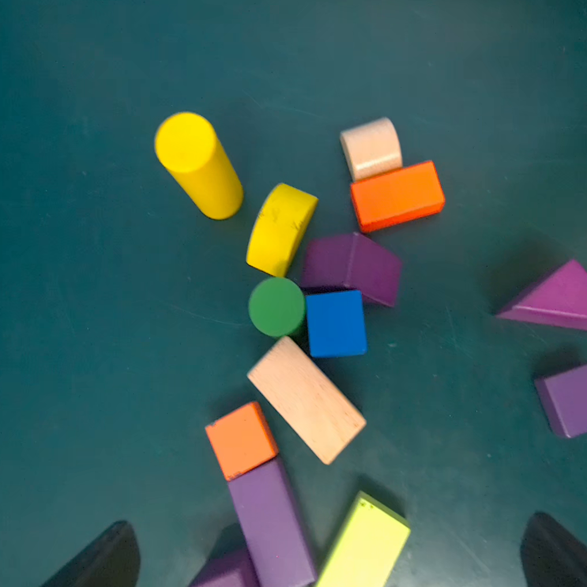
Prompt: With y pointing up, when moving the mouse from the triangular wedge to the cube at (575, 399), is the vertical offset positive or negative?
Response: Negative

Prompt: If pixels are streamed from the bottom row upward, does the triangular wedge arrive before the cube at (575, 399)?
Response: No

